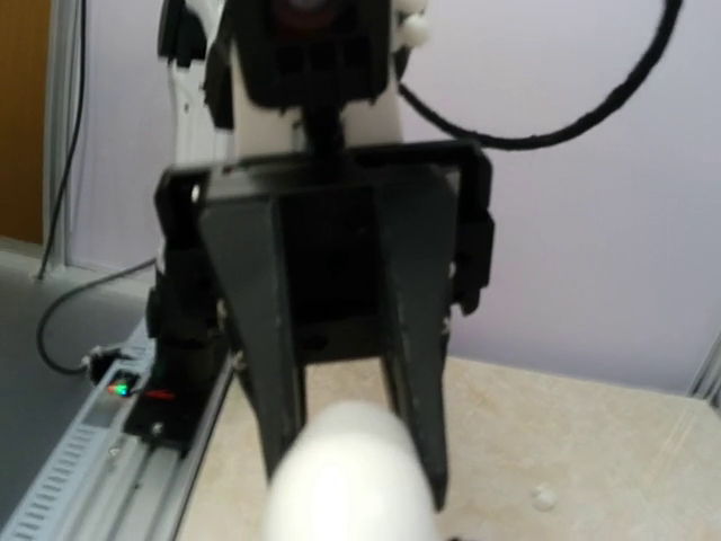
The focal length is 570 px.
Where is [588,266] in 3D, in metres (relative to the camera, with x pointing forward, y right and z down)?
(0.779, 0.331, -0.006)

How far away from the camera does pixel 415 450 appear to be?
112 millimetres

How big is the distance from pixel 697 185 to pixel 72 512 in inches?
32.95

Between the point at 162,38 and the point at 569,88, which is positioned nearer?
the point at 162,38

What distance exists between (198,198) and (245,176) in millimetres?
15

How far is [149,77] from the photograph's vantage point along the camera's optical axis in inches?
27.43

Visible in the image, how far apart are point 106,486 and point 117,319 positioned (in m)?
0.282

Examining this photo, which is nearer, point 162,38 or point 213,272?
point 213,272

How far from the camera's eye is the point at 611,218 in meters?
0.749

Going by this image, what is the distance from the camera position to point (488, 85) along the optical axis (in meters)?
0.681

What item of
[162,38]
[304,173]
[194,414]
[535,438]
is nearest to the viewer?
[304,173]

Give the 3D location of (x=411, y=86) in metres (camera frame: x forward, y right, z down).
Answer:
(0.684, 0.070, -0.226)

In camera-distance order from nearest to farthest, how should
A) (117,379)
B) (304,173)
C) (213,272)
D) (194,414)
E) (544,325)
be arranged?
(213,272) → (304,173) → (194,414) → (117,379) → (544,325)

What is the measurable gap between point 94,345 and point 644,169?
736 mm

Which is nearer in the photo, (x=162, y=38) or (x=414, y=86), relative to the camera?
(x=162, y=38)

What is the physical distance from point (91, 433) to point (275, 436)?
0.472 m

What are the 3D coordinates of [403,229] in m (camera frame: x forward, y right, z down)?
(0.145, 0.012, -0.011)

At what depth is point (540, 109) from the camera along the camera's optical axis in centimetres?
69.1

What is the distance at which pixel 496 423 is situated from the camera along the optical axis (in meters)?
0.664

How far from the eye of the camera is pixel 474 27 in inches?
25.67

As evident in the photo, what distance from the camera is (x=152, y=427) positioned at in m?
0.521

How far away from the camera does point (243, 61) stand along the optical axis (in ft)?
0.424

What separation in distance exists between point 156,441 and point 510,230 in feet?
1.687
